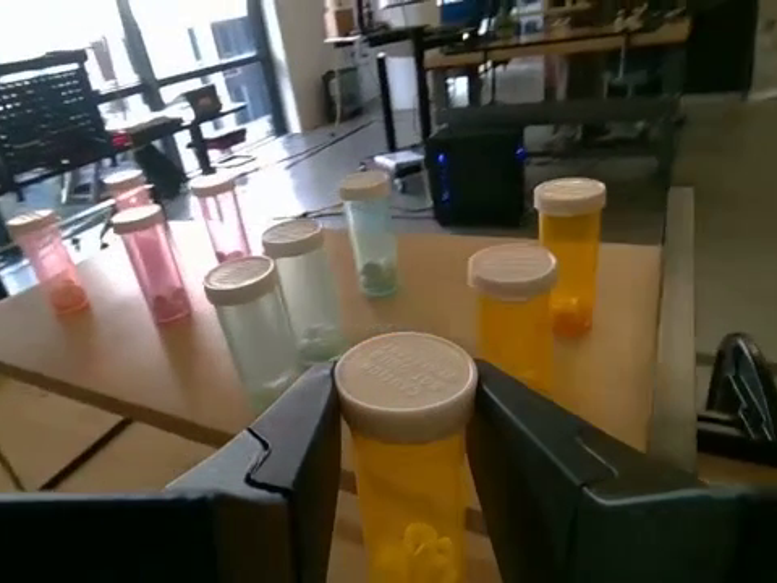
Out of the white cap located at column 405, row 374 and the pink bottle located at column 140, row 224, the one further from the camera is the pink bottle.
